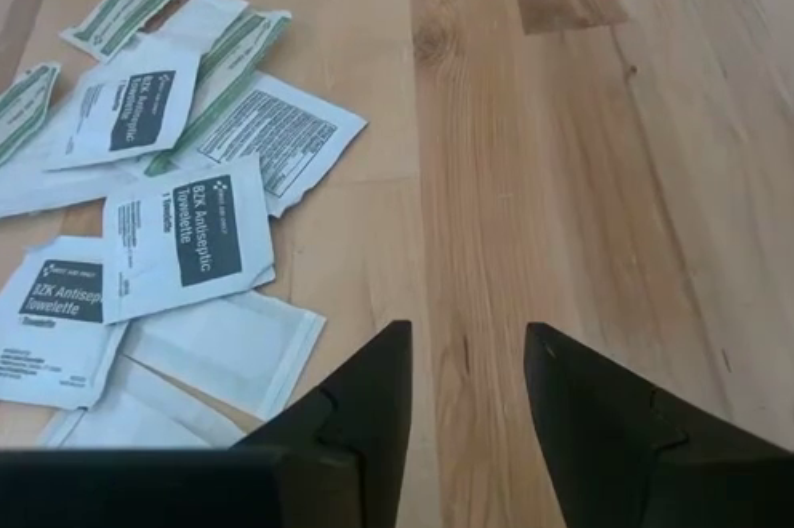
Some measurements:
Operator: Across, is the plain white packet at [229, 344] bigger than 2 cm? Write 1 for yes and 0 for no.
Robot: 1
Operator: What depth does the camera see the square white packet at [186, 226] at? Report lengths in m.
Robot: 0.175 m.
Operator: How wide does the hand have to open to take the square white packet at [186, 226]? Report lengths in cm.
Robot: 5.7 cm.
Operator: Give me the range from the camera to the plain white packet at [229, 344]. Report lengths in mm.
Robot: 157 mm.
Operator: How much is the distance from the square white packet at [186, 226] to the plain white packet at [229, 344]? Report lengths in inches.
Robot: 1.8 in.
